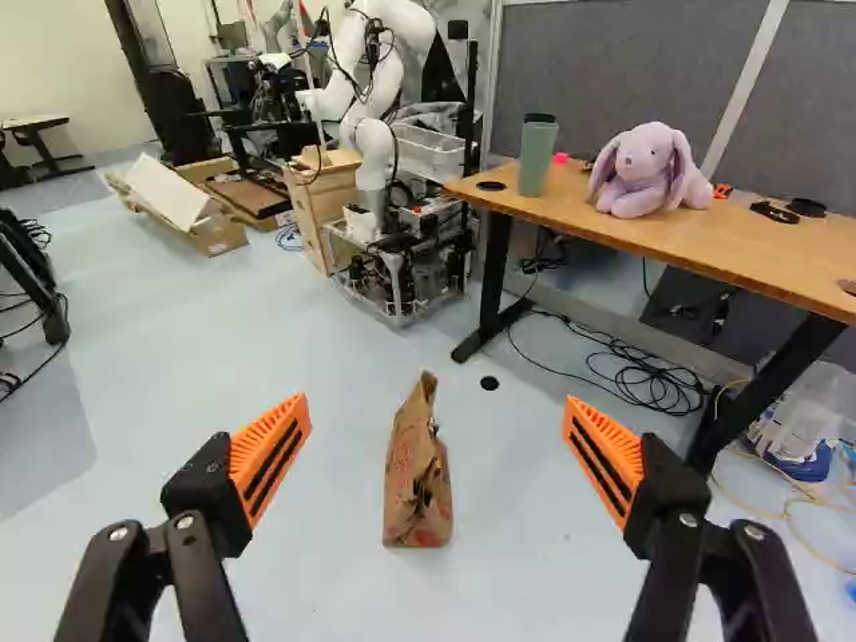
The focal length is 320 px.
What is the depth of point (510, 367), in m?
1.34
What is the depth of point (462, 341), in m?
1.46
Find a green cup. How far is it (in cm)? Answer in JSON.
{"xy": [535, 154], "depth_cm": 82.8}
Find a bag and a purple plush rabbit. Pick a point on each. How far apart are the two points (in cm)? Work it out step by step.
Bag: at (417, 474), depth ≈ 69.8 cm
Purple plush rabbit: at (648, 171), depth ≈ 70.5 cm
Gap across the image ≈ 84.1 cm
Depth gap = 70.5 - 69.8 = 0.7 cm
Distance = √(gap across the image² + depth gap²) = √(84.1² + 0.7²) = 84.1 cm
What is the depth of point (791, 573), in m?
0.09
